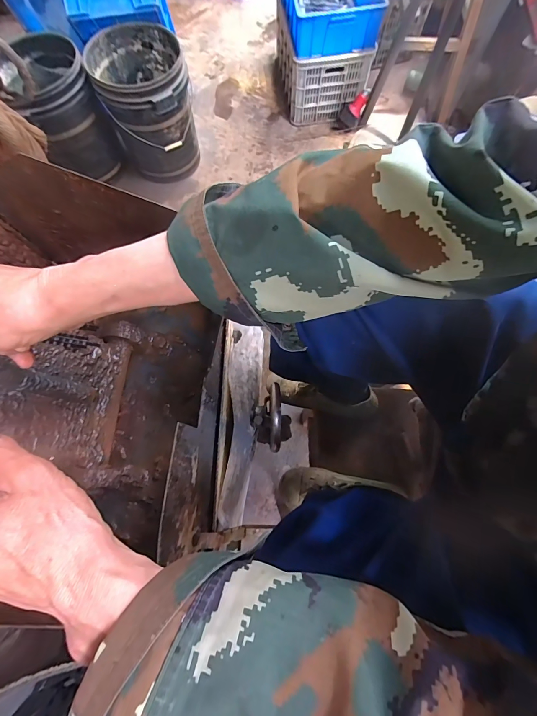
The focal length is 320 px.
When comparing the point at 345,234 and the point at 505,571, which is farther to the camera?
the point at 505,571

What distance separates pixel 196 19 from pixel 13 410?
109.69 inches

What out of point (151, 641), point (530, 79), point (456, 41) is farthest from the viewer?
point (456, 41)

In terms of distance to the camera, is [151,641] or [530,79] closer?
[151,641]

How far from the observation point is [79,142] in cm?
135.2

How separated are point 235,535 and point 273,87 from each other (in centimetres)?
227.0

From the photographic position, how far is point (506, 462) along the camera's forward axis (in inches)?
11.27

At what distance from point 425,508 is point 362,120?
1938 mm

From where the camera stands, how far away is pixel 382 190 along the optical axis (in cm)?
18.3

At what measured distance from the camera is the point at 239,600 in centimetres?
17.6

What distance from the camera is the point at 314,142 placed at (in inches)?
64.98

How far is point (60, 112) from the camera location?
4.035ft

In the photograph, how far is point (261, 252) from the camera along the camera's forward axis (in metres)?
0.200

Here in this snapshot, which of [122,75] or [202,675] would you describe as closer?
[202,675]

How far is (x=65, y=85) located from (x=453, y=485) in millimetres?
1716

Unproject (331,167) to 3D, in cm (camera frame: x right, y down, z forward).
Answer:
(4.0, -12.1, 20.1)

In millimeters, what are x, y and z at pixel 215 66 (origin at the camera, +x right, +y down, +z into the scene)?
(-308, -1695, 1842)

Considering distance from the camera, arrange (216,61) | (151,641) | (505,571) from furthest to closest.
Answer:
1. (216,61)
2. (505,571)
3. (151,641)

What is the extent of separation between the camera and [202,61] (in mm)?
1860

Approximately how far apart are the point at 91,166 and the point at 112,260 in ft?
5.459

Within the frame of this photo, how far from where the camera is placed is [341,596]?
0.623 feet

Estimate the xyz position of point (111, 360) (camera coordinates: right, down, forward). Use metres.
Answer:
(-0.222, 0.003, 0.447)

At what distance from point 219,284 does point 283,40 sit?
2.169 m
